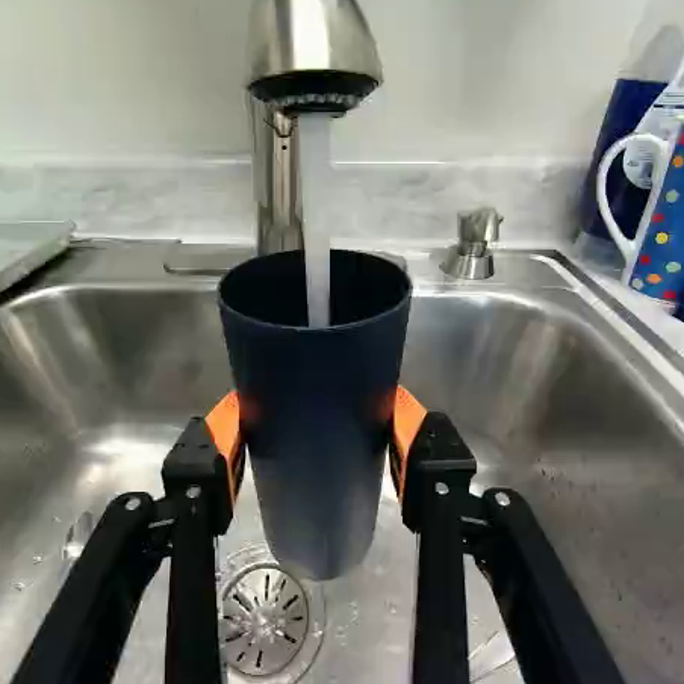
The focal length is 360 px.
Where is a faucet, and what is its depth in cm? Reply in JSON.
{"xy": [469, 261], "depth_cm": 35.7}
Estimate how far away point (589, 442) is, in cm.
27.9
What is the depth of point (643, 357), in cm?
25.6
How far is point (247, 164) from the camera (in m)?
0.41
